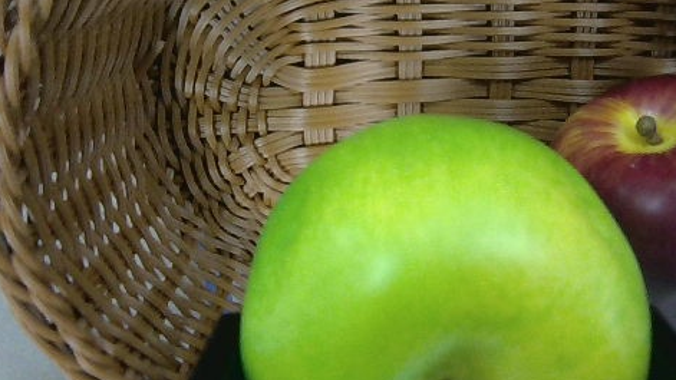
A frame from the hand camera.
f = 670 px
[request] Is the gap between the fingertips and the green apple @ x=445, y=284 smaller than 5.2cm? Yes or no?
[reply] Yes
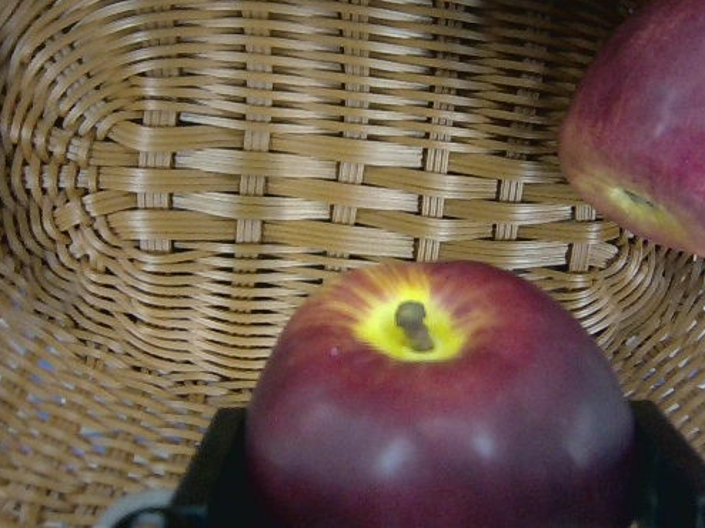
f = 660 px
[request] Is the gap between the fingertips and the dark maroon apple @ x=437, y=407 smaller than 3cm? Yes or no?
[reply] No
